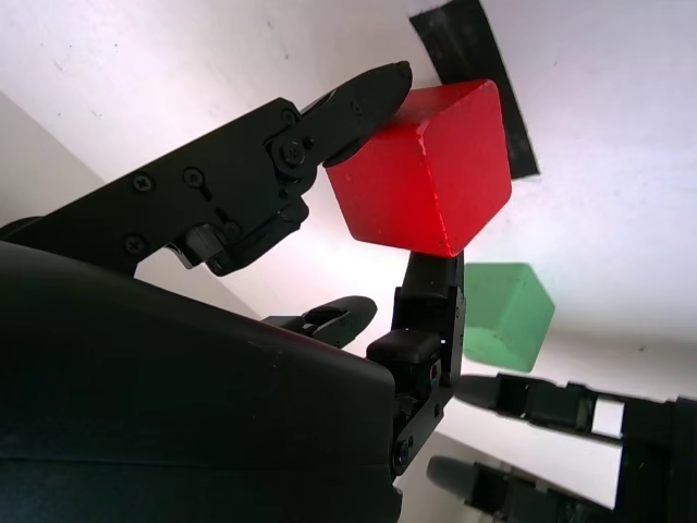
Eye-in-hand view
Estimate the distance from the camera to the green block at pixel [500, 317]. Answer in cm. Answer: 24.3
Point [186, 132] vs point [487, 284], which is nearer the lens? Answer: point [487, 284]
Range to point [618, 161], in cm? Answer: 17.0
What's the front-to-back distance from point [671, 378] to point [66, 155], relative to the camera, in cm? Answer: 31.1
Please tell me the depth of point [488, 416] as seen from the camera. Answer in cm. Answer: 58.2
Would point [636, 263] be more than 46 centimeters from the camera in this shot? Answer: no
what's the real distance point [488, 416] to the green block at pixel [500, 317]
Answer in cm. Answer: 39.5
